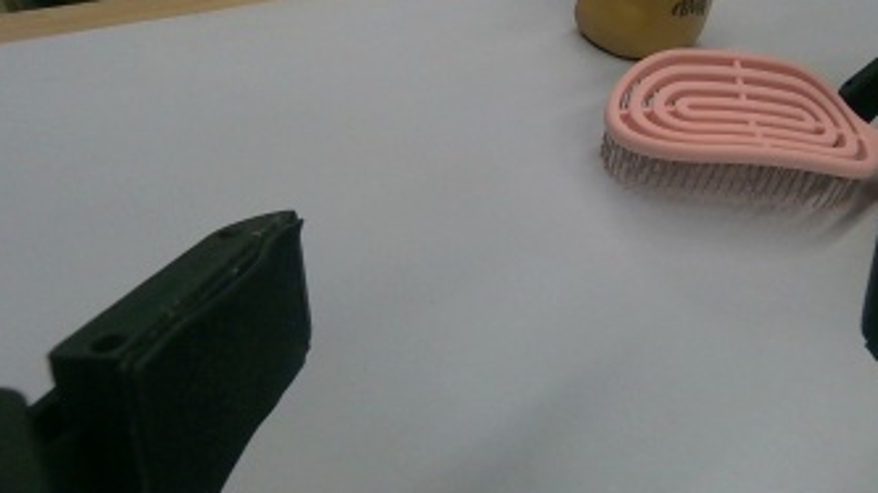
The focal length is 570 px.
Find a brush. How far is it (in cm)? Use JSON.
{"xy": [731, 125], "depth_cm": 23.7}
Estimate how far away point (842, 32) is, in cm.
41.0
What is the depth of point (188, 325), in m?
0.058
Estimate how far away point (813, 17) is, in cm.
42.9
